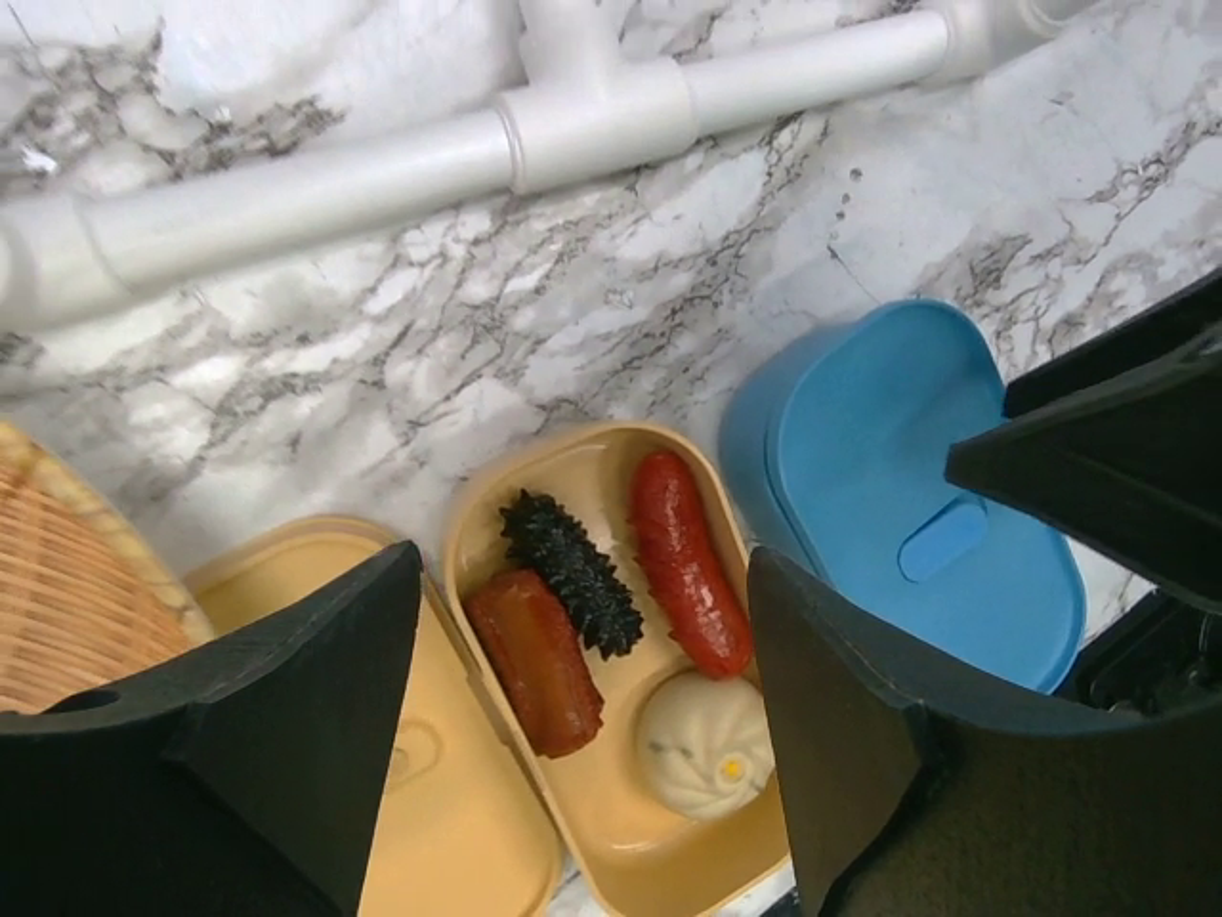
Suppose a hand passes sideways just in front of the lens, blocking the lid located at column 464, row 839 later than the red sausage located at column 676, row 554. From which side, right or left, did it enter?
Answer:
right
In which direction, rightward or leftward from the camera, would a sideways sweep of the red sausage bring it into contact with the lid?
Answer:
leftward
